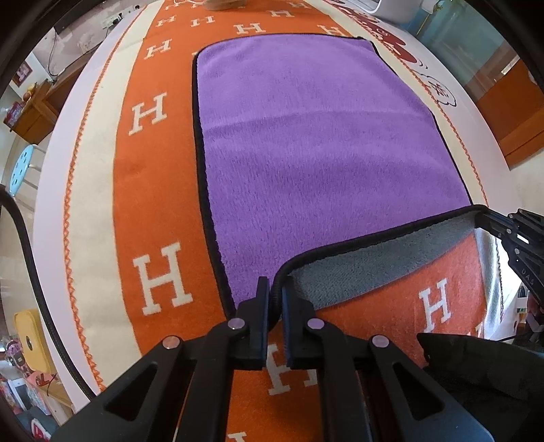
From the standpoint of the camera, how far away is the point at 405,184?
0.536ft

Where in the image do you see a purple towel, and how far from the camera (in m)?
[316,143], 0.166 m

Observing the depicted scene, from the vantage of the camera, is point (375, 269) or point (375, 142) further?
point (375, 142)

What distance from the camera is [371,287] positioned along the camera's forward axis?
5.80 inches

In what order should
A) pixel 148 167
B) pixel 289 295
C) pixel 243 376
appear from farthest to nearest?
pixel 148 167 → pixel 243 376 → pixel 289 295

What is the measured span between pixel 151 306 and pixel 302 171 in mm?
159

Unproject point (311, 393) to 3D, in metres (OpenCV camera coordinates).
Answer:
(0.033, 0.131, 0.128)

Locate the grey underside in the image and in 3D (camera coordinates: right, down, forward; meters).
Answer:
(371, 265), at (0.078, 0.027, 0.149)

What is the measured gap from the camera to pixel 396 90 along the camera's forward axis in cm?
19.4

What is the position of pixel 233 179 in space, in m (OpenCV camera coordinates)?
(-0.029, -0.039, 0.155)

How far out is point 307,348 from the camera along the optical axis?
6.6 cm

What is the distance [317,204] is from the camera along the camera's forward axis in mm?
154

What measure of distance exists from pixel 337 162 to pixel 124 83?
0.30 metres

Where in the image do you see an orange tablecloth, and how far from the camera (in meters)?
(156,218), 0.149 meters

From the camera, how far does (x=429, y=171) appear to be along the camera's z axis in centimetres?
16.9

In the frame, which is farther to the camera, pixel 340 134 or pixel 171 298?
pixel 340 134

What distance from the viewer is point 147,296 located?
0.446 feet

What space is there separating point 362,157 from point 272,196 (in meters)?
0.09

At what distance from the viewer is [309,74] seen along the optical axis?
0.18 meters
